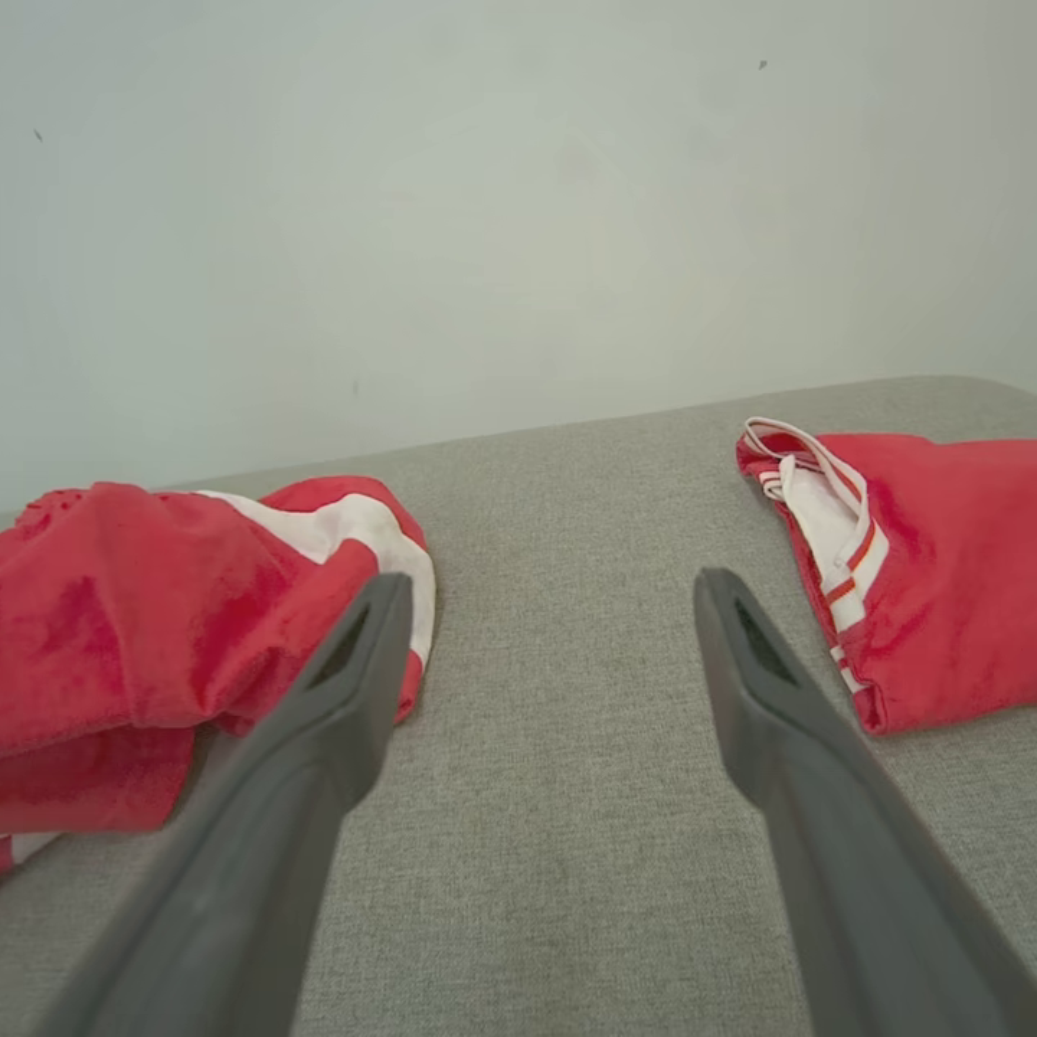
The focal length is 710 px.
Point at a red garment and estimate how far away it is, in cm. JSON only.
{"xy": [131, 624], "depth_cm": 20.9}
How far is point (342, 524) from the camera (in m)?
0.30
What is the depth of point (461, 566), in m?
0.34
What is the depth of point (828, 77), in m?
0.54
